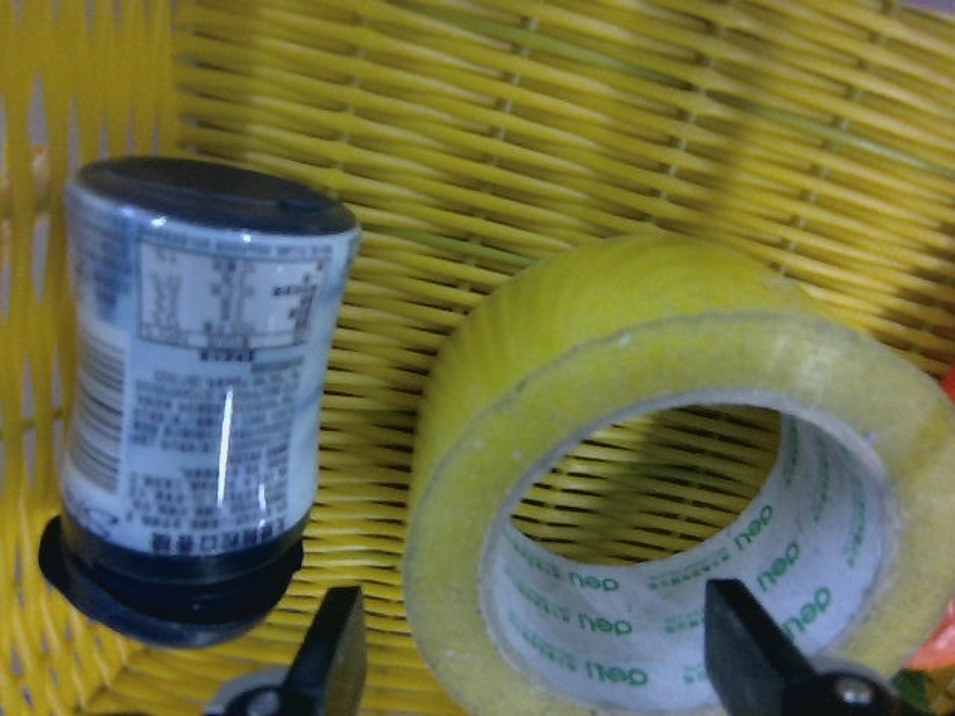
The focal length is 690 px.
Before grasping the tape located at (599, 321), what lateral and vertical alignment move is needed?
right by 0.9 cm, then up by 6.9 cm
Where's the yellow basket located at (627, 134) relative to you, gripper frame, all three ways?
right by 1.9 cm, then up by 10.8 cm, then back by 0.2 cm
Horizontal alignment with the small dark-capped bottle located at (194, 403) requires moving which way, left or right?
left
